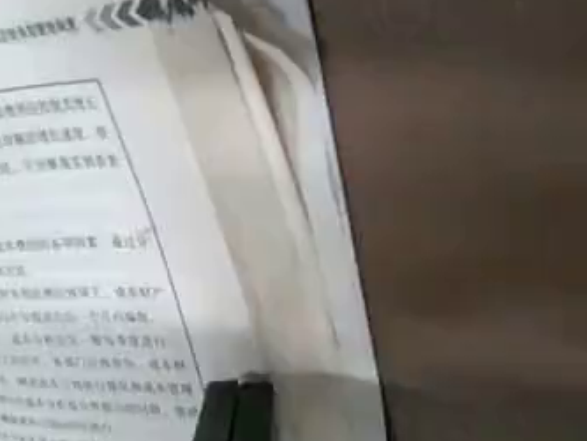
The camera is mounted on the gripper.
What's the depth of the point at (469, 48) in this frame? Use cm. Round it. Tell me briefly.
Roughly 10 centimetres from the viewpoint.
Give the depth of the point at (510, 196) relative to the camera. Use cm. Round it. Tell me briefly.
Maybe 11 centimetres.
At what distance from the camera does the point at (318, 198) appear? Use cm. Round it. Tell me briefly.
Roughly 13 centimetres from the viewpoint.
